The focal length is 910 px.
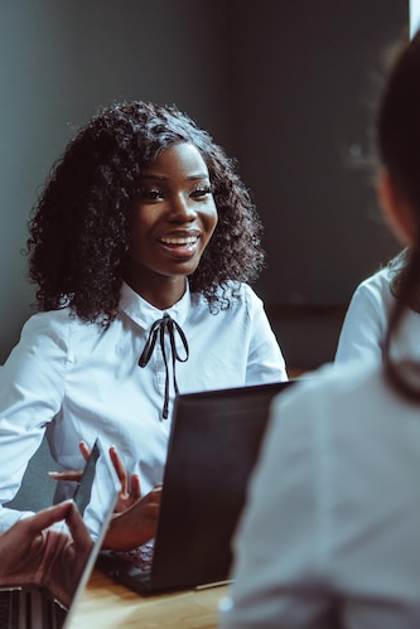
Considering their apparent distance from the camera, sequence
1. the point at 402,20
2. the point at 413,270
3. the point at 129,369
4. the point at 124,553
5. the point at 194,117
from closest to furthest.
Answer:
the point at 413,270, the point at 124,553, the point at 129,369, the point at 402,20, the point at 194,117

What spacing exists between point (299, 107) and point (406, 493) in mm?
3404

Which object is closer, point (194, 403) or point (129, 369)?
point (194, 403)

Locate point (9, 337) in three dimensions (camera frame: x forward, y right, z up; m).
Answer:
(3.61, -0.80, -0.09)

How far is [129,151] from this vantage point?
1722mm

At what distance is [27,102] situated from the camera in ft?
11.8

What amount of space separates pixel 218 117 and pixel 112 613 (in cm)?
324

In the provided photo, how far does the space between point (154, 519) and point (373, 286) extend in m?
0.77

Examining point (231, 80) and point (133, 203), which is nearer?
point (133, 203)

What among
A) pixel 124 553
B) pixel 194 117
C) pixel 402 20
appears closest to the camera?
pixel 124 553

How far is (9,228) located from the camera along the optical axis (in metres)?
3.57

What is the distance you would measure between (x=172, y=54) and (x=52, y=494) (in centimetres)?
261

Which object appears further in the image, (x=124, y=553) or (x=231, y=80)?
(x=231, y=80)

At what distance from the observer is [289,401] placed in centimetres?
54

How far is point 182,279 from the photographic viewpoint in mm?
1809

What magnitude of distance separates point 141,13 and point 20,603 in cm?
324

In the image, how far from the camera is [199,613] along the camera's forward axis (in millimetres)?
1103

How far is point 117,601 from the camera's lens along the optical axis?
1161 mm

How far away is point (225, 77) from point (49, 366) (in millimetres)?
2763

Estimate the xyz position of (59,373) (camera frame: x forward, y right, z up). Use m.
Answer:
(1.64, -0.27, -0.11)

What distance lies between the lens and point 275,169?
3902 mm

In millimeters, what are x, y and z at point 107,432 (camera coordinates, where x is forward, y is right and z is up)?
(1645, -185, -215)

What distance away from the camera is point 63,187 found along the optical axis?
71.5 inches
